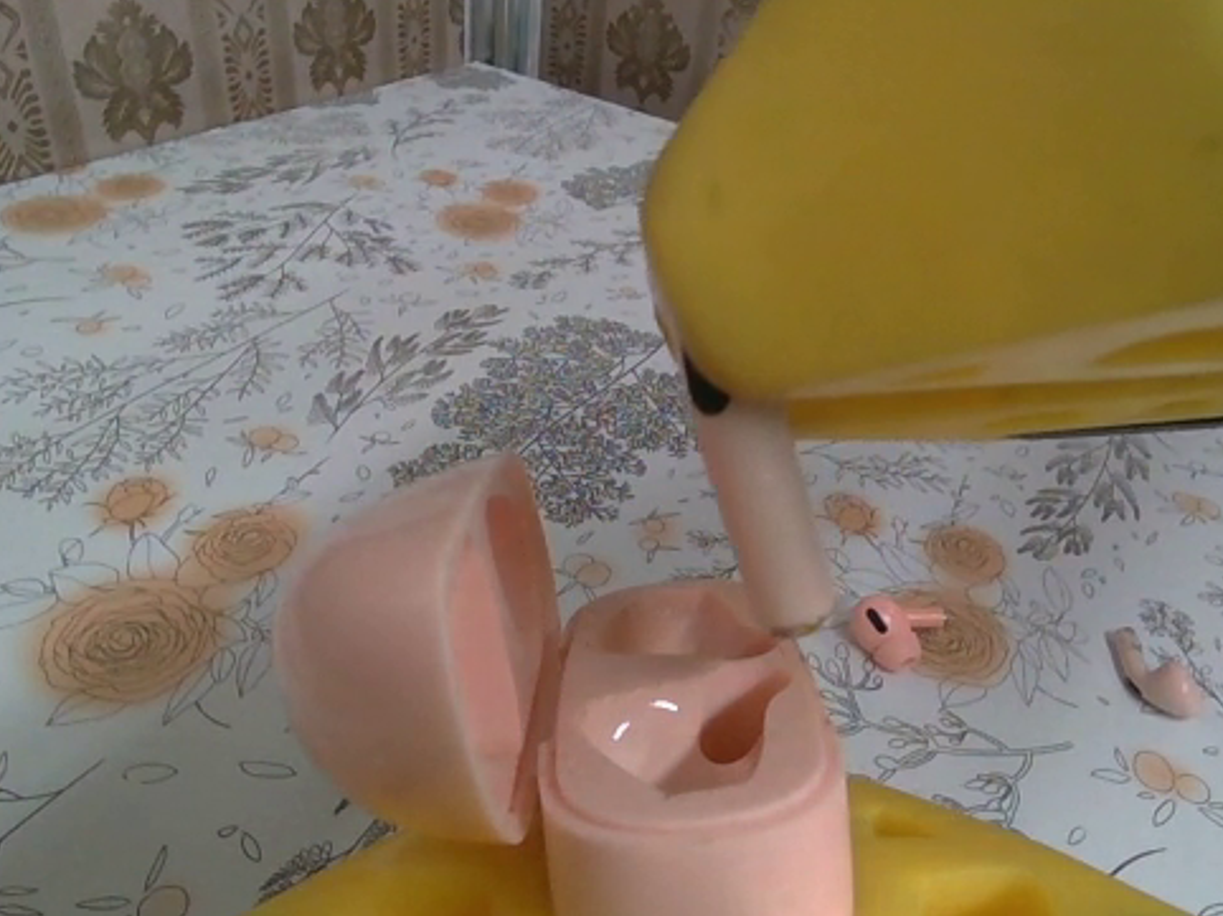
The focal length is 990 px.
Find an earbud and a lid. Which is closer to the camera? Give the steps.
Earbud: at (884, 628), depth ≈ 27.4 cm
Lid: at (414, 648), depth ≈ 5.6 cm
Compare the depths: 5.6 < 27.4
Answer: lid
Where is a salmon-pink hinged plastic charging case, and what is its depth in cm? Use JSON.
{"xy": [663, 724], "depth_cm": 7.1}
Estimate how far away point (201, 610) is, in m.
0.258
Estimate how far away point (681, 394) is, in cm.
37.7
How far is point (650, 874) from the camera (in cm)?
5.6
